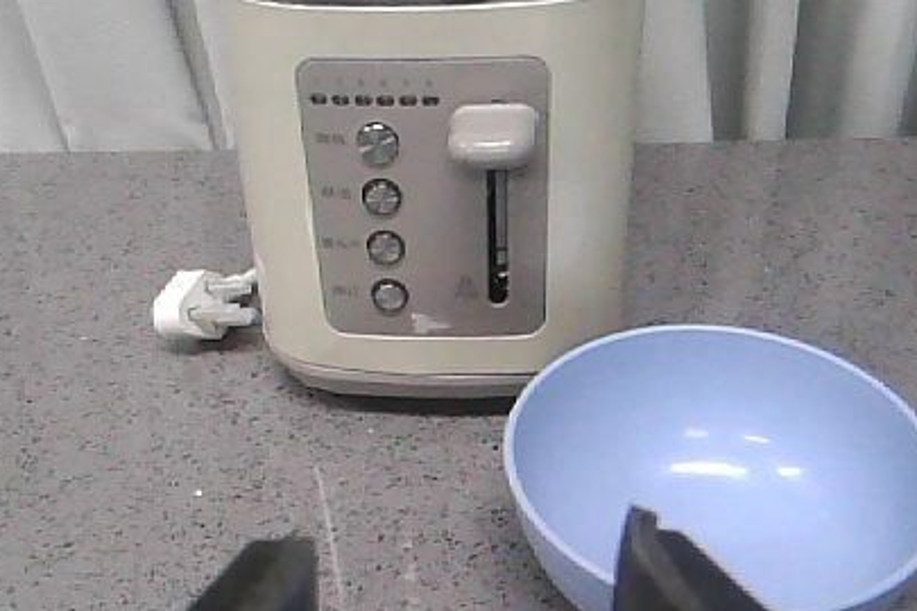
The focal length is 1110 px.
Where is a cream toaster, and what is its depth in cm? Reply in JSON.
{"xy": [433, 12], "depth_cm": 34.3}
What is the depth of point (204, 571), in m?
0.383
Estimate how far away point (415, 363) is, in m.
0.422
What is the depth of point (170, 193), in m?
0.608
